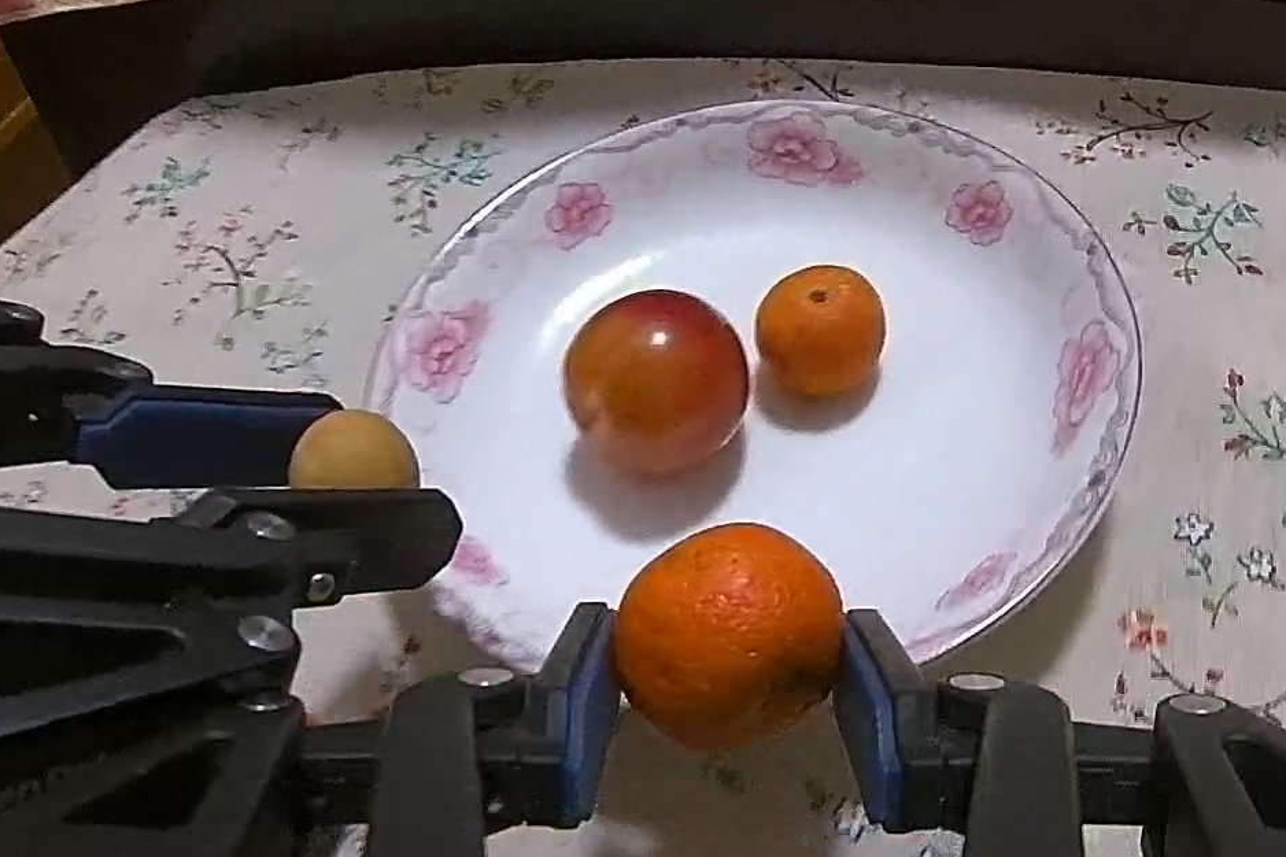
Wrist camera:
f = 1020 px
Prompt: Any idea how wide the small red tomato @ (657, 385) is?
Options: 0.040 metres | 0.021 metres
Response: 0.040 metres

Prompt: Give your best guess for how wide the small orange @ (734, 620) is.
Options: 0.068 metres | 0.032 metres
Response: 0.032 metres

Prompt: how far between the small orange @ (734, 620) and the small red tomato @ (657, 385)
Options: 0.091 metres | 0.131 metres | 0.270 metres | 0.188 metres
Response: 0.091 metres

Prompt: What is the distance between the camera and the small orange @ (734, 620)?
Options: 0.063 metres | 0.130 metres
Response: 0.130 metres

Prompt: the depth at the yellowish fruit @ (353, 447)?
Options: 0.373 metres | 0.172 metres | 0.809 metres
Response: 0.172 metres

